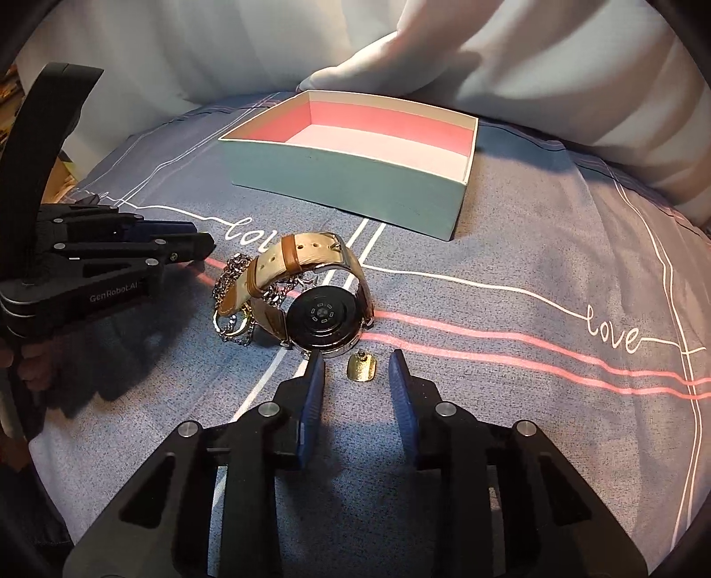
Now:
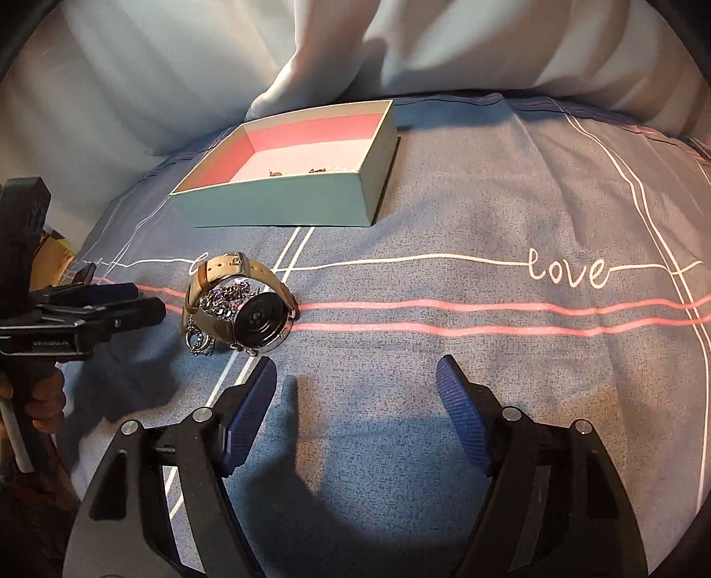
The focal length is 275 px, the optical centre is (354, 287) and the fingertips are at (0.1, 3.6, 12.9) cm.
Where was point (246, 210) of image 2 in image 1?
[305, 181]
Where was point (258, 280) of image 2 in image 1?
[357, 273]
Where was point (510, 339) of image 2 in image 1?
[573, 385]
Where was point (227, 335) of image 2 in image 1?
[279, 328]
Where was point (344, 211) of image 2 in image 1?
[428, 218]
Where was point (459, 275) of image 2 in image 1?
[540, 314]
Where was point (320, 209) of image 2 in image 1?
[400, 206]
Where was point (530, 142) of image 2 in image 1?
[591, 201]
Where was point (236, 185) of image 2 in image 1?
[299, 149]
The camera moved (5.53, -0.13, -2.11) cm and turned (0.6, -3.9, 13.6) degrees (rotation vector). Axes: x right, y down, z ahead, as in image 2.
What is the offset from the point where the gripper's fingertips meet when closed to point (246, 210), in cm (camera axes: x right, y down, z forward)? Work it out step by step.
Same point in image 1: (305, 181)
Lens distortion: too large to triangulate
Estimated depth ≈ 21.0 cm
Right of the camera ≈ -9.0 cm
Down from the camera ≈ -6.4 cm
Offset = (right, down, depth) - fingertips = (-9.0, -6.4, 21.0) - (0.1, 3.6, 12.9) = (-9.1, -10.0, 8.1) cm
Between the fingers? no
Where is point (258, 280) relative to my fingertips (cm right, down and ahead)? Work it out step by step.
Same point in image 1: (357, 273)
Lens distortion: small
Corrected for the turn = (357, 273) rotated by (-0.6, 3.9, -13.6) degrees = (373, 273)
Parallax in x = 373 - 258 = 115 px
Pixels from centre = 373 - 354 = 19 px
Depth = (focal length · move right - pixels from centre · move ahead) / parallax = (275 · 5.53 - 19 · (-2.11)) / 115 = (1520.75 - (-40.09)) / 115 = 1560.84 / 115 = 13.6 cm
Right of the camera ≈ -5.0 cm
Down from the camera ≈ -0.4 cm
Offset = (right, down, depth) - fingertips = (-5.0, -0.4, 13.6) - (0.1, 3.6, 12.9) = (-5.1, -4.0, 0.7) cm
Between the fingers? no
